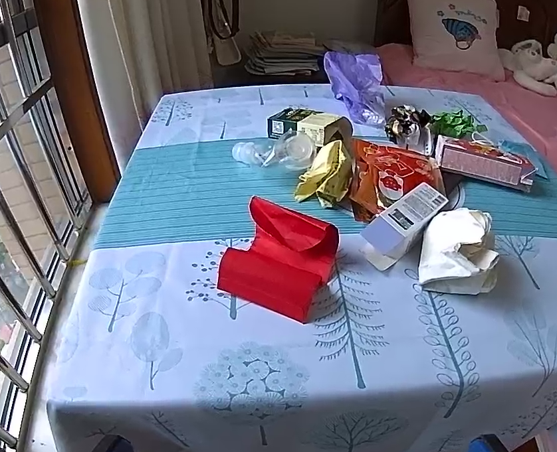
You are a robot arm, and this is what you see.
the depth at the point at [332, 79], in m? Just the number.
0.685
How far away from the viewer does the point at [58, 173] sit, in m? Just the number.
0.894
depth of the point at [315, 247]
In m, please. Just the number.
0.381
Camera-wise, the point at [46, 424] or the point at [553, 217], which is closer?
point at [553, 217]
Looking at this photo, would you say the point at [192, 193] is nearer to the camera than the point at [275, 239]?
nope
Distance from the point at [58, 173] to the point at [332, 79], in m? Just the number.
0.664
